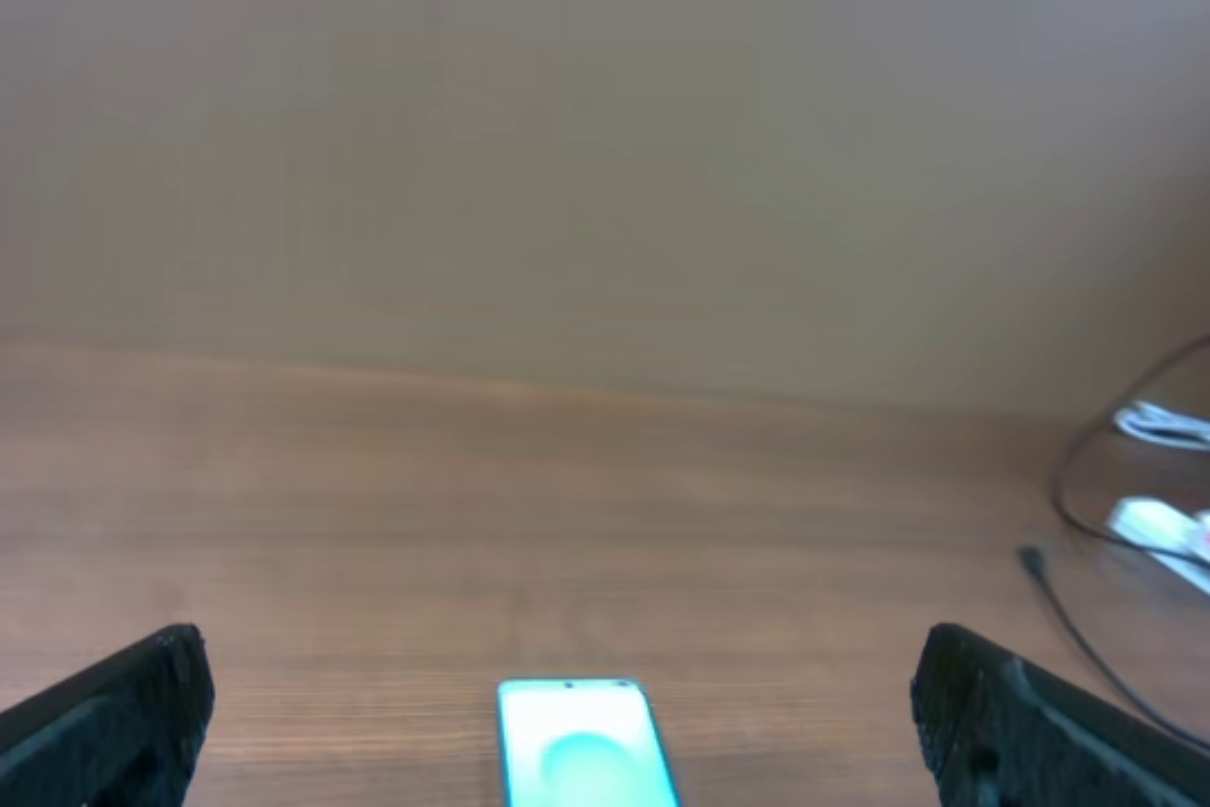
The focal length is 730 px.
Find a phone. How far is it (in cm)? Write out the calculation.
Pixel: (583, 758)
Edge pixels: (503, 743), (659, 743)
Span in the image = 659 - 503 = 156 px
True span ~ 6.7 cm
Distance = focal length * true span / span in the image = 730 * 6.7 / 156 = 31.4 cm
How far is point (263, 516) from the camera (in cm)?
40.9
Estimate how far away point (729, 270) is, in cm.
63.7
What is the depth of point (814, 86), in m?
0.58
